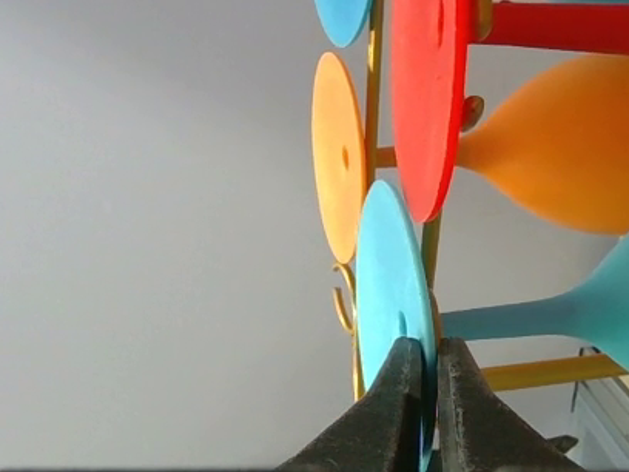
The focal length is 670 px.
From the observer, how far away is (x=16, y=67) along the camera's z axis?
645 millimetres

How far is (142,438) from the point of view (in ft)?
2.573

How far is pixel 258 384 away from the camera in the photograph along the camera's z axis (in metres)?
0.767

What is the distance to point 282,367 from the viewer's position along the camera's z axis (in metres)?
0.761

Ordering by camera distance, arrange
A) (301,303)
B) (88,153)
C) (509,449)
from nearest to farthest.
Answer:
(509,449) < (88,153) < (301,303)

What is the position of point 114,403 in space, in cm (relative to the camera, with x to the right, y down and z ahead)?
(-21.3, 18.3, 76.6)

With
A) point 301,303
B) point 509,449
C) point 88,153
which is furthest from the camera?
point 301,303

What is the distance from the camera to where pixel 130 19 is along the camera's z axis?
635mm

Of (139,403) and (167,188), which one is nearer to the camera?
(167,188)

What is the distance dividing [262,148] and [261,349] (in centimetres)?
22.2

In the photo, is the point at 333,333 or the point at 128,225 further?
the point at 333,333

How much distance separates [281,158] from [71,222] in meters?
0.209

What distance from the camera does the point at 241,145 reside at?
67.6cm

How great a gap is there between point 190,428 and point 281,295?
0.634 ft

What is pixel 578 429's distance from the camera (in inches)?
31.96

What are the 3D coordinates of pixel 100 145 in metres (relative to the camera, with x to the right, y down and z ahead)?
(-0.193, -0.082, 0.672)

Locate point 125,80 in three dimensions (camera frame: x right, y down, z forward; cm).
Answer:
(-16.6, -13.8, 65.3)

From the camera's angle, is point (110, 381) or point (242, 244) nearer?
point (242, 244)

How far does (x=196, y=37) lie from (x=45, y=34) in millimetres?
125

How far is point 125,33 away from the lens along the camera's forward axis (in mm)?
639

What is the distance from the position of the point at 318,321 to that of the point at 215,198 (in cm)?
17.2

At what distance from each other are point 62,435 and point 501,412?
30.34 inches

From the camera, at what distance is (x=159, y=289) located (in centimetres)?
72.3
